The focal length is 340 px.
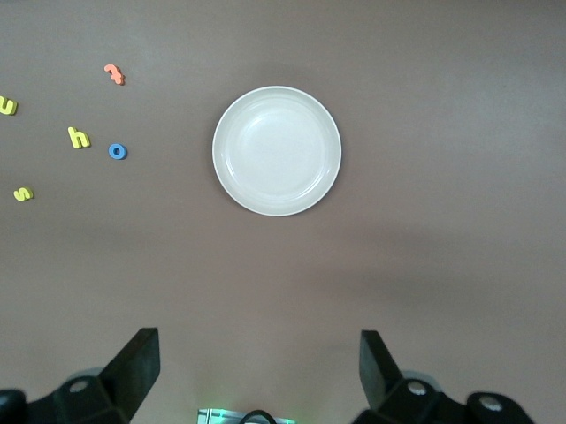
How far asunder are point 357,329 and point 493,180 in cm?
34.6

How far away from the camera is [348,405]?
66.6cm

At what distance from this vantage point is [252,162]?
1.804ft

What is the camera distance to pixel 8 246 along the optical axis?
0.59 meters

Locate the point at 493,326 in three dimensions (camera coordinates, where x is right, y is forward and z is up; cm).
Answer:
(38.1, 62.1, -20.7)

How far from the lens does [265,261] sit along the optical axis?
23.42 inches

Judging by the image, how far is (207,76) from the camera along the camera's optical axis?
0.52 m

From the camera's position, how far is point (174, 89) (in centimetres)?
52.9

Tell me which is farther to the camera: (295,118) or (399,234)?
(399,234)

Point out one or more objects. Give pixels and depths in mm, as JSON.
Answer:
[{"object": "beige plate", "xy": [277, 150], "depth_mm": 546}]

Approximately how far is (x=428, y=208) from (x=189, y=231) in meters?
0.41

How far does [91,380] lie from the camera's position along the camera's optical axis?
109 mm

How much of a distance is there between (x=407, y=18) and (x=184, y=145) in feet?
1.28

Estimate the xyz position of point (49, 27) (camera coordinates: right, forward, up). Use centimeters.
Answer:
(-35.3, 50.8, 27.8)

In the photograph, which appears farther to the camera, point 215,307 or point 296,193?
point 215,307

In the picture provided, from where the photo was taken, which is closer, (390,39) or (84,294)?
(390,39)

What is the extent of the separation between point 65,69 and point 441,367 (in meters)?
0.82

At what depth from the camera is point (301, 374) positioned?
2.127 ft
